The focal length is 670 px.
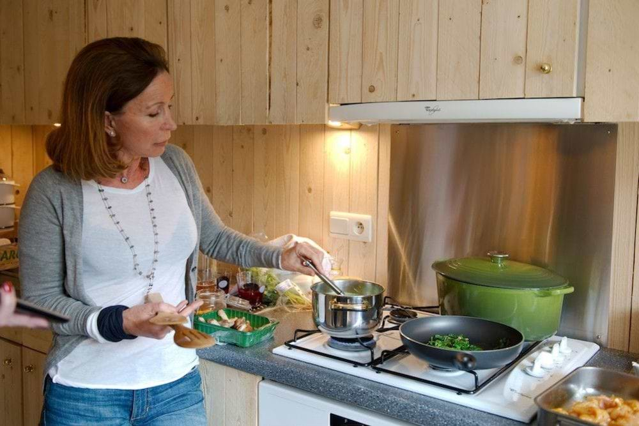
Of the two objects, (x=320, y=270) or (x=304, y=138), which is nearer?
(x=320, y=270)

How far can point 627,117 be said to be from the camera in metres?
1.39

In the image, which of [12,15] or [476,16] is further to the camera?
[12,15]

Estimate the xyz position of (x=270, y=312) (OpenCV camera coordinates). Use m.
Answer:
(-0.15, 0.31, 2.07)

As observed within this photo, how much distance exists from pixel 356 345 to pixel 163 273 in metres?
0.51

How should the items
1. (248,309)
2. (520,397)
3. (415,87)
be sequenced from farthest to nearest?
(248,309)
(415,87)
(520,397)

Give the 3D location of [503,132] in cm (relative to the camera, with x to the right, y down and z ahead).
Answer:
(51, -22, 186)

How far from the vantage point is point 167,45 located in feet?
7.09

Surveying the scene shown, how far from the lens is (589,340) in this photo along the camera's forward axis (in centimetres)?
178

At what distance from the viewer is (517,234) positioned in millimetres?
1859

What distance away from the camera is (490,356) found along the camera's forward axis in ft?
4.46

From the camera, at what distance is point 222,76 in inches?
79.6

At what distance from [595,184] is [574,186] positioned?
53 mm

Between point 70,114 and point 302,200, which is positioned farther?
point 302,200

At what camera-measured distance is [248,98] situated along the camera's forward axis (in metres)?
1.97

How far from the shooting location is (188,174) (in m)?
1.71

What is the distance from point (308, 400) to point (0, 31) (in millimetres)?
2048

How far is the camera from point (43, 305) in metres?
1.46

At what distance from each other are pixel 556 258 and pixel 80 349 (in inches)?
48.4

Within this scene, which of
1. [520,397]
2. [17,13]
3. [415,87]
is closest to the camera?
[520,397]

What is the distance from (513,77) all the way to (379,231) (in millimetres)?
770

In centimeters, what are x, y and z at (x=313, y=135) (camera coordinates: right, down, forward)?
(-2, -26, 227)

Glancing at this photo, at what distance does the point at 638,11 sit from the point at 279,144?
129 centimetres
